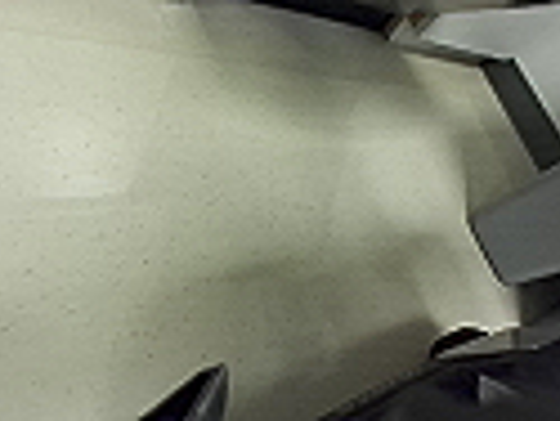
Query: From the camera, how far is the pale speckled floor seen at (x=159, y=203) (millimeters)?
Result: 660
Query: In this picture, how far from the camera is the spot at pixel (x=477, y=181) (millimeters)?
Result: 1146
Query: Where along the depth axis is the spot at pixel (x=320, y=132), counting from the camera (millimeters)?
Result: 922
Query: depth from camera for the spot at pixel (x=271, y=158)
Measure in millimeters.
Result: 816
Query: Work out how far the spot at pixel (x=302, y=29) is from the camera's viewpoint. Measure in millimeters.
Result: 1061
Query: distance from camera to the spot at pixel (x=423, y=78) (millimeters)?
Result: 1261
